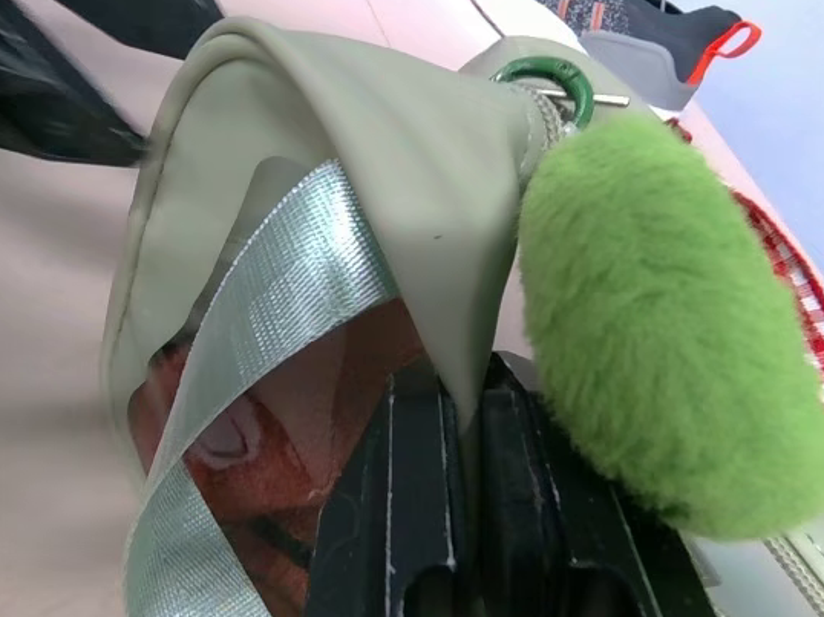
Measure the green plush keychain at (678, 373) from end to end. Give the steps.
Actual size ≈ 4.8 cm
Edges: (595, 123), (733, 539)
Size in the image = √((733 - 595)² + (539 - 123)²) = 438 px
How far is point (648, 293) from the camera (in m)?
0.06
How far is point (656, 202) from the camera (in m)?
0.06
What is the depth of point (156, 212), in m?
0.13
